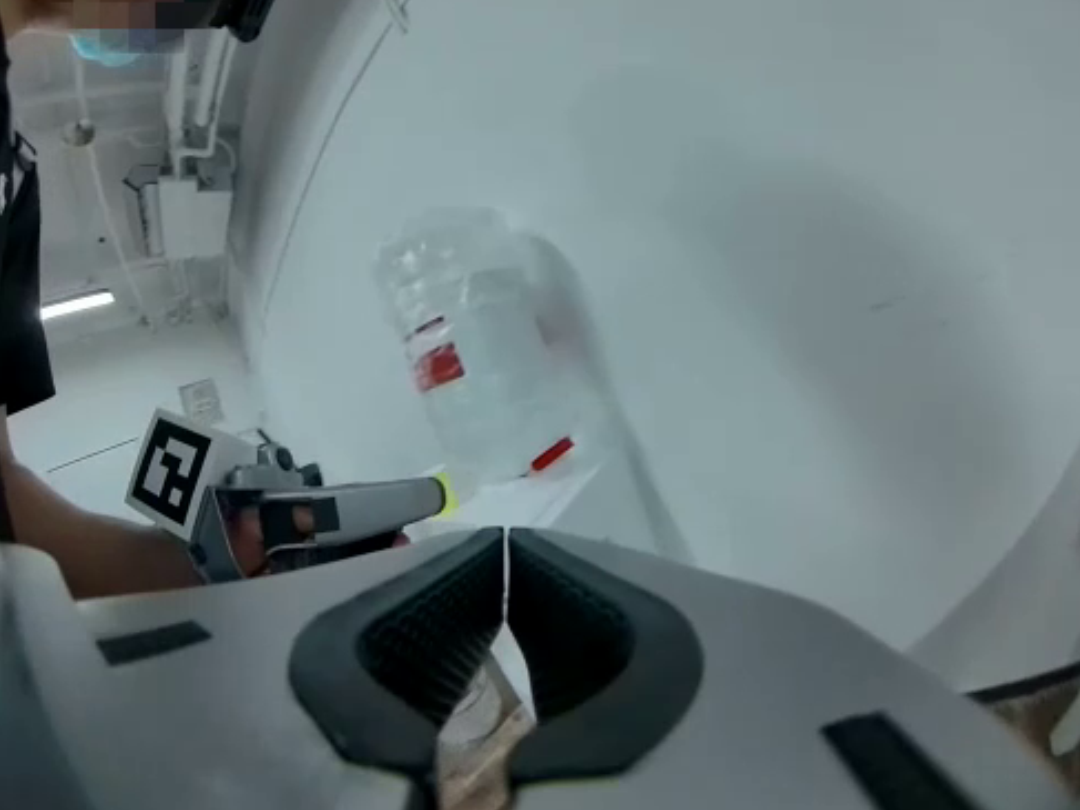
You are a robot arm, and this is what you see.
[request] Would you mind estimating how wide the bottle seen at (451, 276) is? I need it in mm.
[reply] I'd estimate 219 millimeters.
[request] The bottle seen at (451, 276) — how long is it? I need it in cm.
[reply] I'd say 44.7 centimeters.
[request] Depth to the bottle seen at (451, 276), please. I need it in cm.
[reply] The bottle seen at (451, 276) sits about 51.0 centimeters away.
